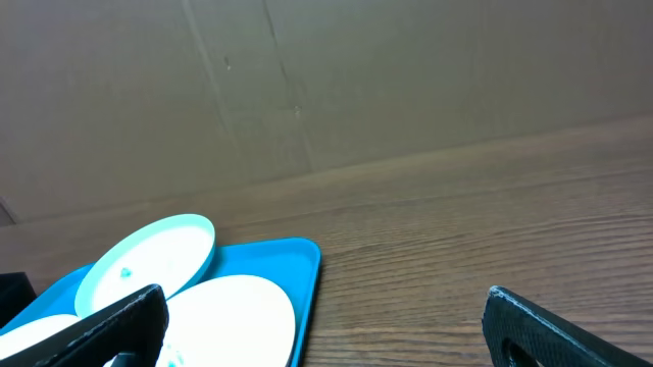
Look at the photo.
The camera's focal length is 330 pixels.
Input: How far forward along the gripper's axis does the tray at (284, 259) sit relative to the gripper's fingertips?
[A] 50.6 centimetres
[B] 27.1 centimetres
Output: [B]
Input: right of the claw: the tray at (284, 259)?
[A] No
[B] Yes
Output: [A]
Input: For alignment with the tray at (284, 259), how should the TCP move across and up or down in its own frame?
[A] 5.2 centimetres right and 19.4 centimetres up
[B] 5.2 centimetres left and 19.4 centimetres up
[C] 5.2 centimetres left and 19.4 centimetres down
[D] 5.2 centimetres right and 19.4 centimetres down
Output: [C]
